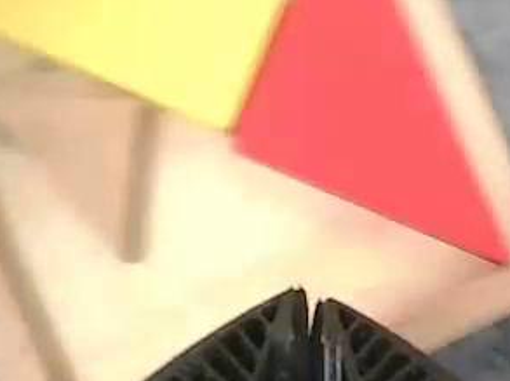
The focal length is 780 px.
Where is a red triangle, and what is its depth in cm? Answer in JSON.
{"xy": [343, 113], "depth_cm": 18.2}
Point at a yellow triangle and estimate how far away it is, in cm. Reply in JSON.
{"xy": [162, 2], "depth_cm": 17.4}
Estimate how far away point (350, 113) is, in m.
0.18
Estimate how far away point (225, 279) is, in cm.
17.8
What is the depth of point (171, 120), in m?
0.18
